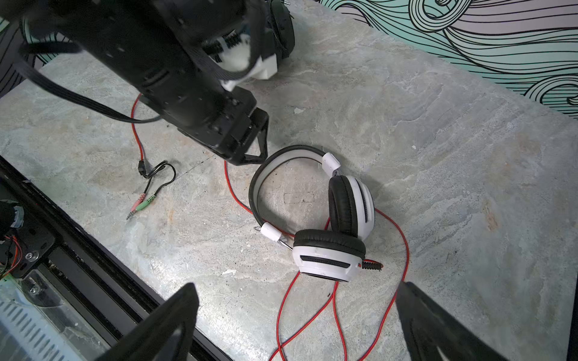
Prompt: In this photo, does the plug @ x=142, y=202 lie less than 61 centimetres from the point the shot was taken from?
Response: Yes

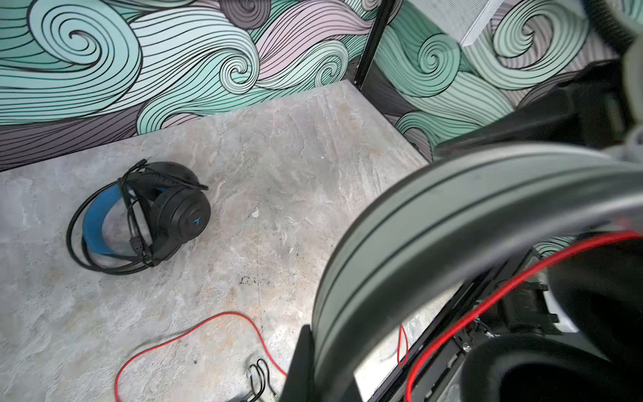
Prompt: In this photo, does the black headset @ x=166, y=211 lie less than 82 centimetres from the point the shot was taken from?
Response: Yes

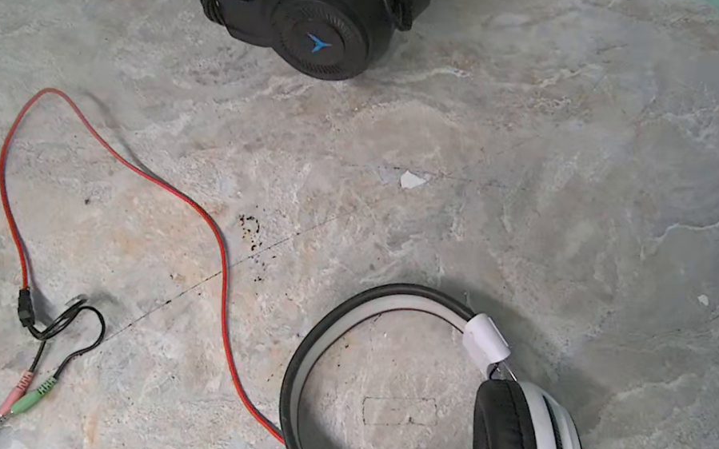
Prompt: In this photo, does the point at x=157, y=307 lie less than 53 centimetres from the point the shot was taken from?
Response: Yes

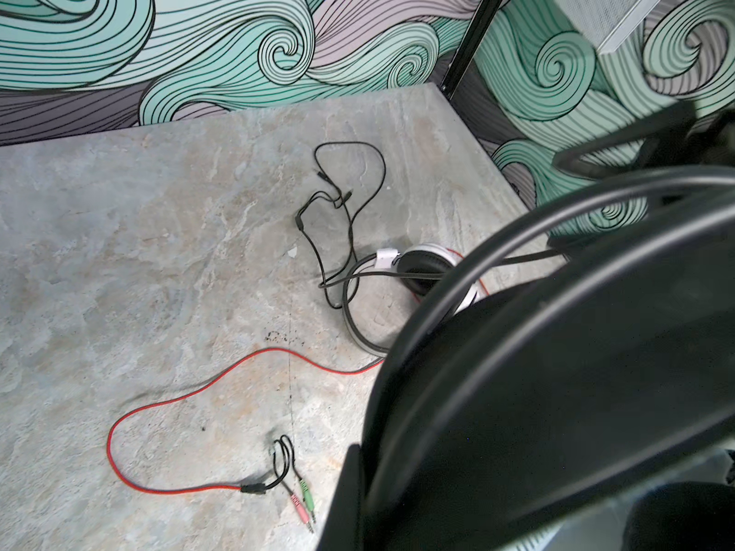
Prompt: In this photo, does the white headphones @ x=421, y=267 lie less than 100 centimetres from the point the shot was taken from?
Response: Yes

